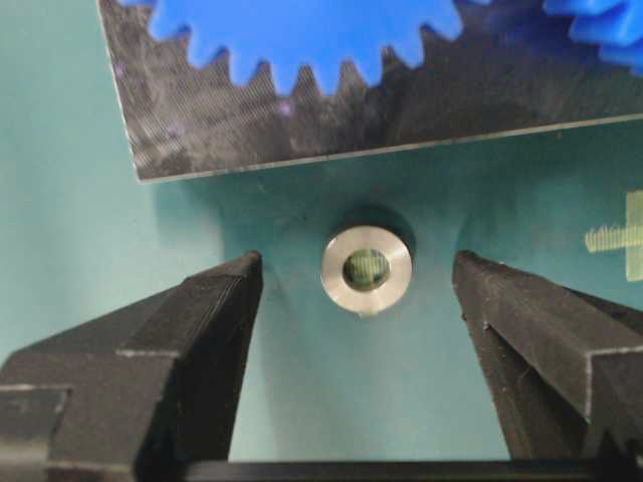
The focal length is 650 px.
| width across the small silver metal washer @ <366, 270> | 2.3 centimeters. |
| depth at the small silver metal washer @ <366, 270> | 16.9 centimeters. |
